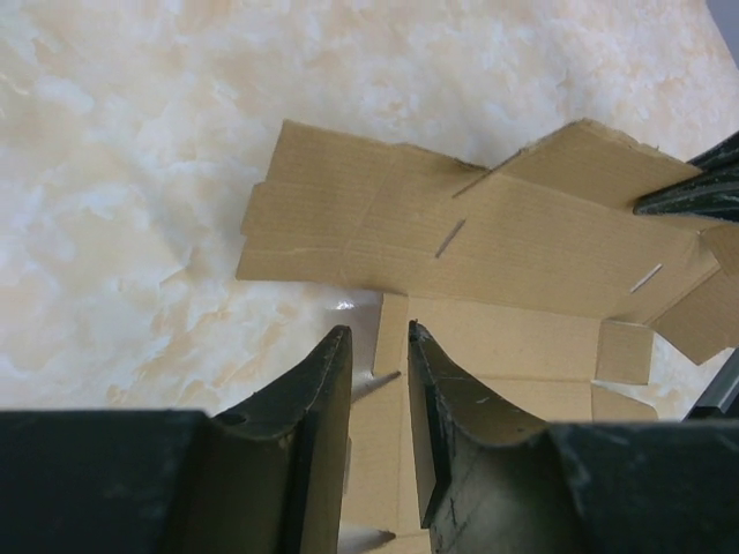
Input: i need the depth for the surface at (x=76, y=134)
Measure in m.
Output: The camera is 0.227 m from the surface at (x=76, y=134).
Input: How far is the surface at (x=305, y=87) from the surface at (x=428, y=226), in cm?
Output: It comes to 13.2 cm.
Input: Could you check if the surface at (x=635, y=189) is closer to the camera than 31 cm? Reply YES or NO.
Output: YES
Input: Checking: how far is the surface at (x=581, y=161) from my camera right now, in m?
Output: Around 0.200 m.
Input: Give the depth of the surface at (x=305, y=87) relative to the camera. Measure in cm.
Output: Maybe 28.6 cm.
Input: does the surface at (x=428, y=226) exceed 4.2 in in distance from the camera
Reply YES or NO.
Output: YES
